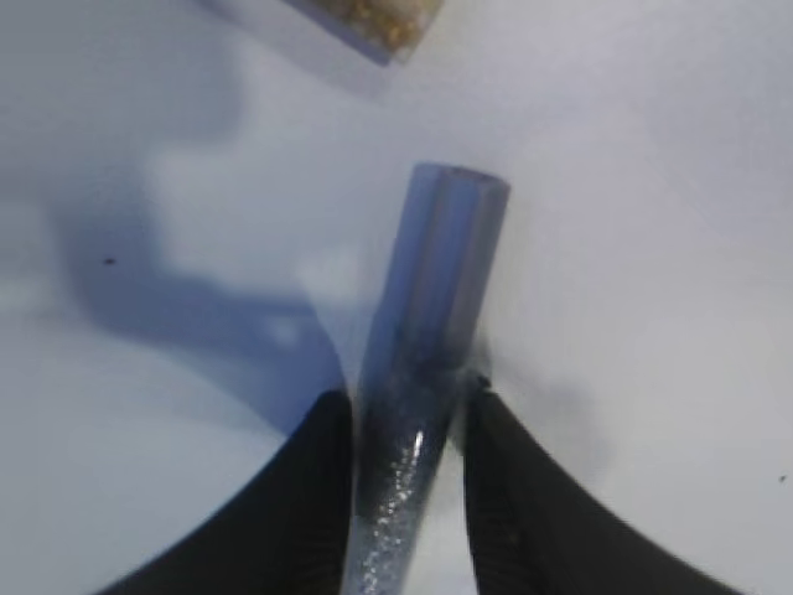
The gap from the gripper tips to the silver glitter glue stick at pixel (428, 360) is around 26 mm.
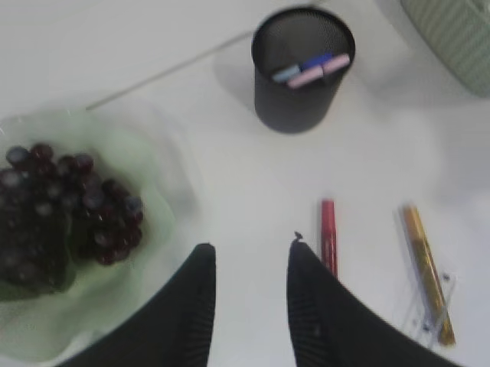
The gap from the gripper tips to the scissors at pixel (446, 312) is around 286 mm.
